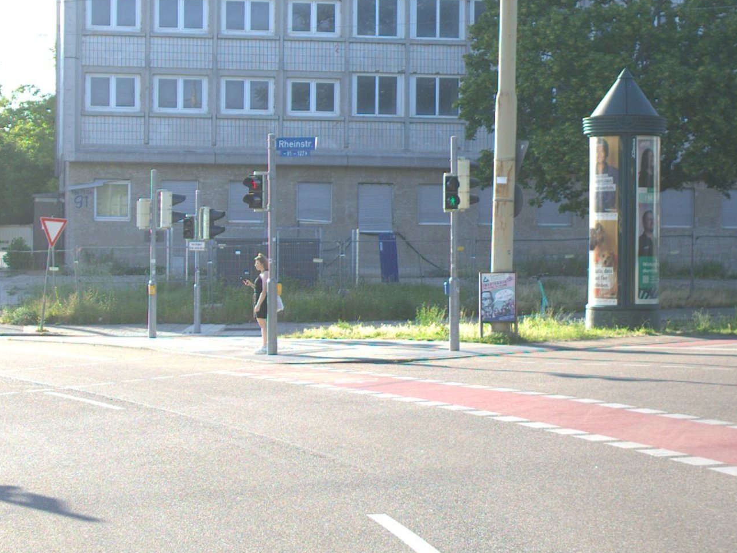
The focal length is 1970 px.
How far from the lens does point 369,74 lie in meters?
68.4

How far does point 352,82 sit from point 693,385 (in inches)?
1825

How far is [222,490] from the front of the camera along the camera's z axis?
521 inches

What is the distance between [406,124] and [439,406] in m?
48.9

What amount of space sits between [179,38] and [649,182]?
3026cm

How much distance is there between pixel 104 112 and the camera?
219 ft

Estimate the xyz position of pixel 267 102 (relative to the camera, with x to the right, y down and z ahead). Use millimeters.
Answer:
(-3486, -5972, 67849)

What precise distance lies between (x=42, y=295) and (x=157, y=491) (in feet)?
148

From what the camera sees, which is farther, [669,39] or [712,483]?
[669,39]

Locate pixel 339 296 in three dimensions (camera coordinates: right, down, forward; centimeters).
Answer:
(-77, 52, 5212)

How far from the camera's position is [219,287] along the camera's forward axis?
5373cm

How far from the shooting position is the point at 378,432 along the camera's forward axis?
1730cm

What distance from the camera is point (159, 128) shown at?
6708 centimetres

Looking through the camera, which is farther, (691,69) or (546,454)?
(691,69)

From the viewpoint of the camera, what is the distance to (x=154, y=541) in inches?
435

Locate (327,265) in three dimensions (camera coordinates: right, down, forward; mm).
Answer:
(-1172, -312, 56005)

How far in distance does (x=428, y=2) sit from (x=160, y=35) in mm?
9383

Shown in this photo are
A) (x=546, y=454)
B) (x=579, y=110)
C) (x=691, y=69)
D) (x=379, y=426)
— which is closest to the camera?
(x=546, y=454)

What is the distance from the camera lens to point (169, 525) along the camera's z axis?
1150 cm

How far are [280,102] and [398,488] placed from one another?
55212 mm

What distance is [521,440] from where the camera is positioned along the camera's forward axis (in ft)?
54.2

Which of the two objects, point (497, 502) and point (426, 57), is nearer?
point (497, 502)

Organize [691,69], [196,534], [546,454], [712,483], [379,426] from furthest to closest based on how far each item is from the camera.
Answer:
[691,69], [379,426], [546,454], [712,483], [196,534]
